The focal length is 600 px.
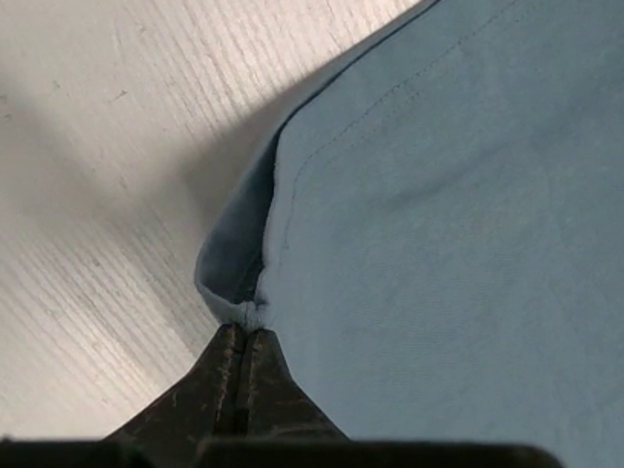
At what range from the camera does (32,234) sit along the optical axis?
0.184m

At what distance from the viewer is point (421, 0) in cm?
20.5

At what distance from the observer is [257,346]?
0.124m

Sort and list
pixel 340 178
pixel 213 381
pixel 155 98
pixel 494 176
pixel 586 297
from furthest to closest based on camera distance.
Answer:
pixel 586 297
pixel 494 176
pixel 340 178
pixel 155 98
pixel 213 381

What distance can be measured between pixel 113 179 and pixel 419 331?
0.435ft

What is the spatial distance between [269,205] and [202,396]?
0.116 metres

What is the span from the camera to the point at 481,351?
259mm

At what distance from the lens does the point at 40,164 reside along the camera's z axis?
0.584 feet

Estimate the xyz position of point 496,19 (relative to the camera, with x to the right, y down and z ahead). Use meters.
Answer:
(0.063, -0.073, 0.215)

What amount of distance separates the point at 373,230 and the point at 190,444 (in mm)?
154

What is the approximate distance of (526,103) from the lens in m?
0.229

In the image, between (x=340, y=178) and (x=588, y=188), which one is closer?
(x=340, y=178)

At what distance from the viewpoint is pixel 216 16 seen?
18.4 cm

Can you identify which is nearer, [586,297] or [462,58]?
[462,58]

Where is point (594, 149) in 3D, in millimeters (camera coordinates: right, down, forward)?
(111, -33, 246)

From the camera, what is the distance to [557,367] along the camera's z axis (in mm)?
280

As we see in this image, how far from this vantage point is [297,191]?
207 millimetres

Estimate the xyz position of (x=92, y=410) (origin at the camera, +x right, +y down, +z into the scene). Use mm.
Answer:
(-80, 64, 210)

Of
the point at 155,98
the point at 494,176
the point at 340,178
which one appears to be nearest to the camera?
the point at 155,98

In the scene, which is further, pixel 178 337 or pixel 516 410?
pixel 516 410

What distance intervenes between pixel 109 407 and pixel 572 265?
0.198 meters

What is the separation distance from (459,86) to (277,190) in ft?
0.246

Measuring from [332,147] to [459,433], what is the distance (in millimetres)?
149
